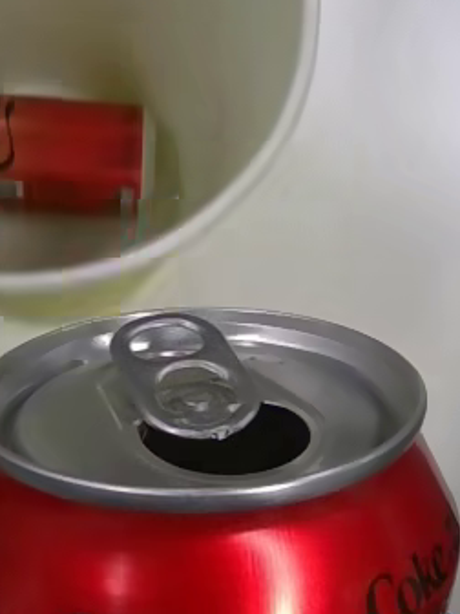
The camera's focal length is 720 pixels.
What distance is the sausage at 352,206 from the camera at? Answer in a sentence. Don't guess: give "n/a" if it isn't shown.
n/a
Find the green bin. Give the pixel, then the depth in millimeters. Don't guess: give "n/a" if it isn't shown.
282,66, 273 mm
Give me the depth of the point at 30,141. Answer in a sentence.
It's 411 mm away.
